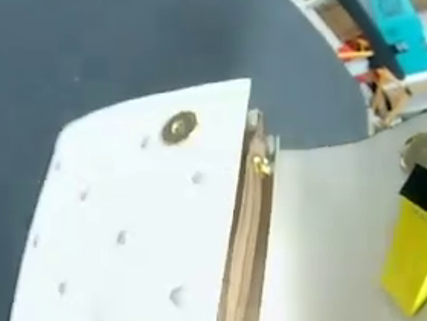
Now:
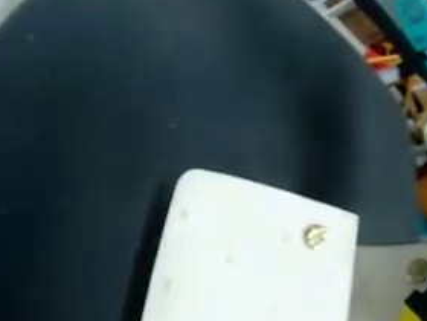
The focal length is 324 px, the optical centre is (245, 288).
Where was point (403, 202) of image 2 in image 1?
hidden
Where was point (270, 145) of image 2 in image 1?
hidden
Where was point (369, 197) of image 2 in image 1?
hidden
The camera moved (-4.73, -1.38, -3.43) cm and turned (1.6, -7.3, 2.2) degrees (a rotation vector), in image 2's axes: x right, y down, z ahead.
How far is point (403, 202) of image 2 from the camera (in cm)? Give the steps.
In image 1: hidden, so can't triangulate
Depth by eye ≈ 53.7 cm
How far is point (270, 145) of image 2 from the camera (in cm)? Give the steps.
In image 1: hidden, so can't triangulate
Depth by eye ≈ 32.0 cm
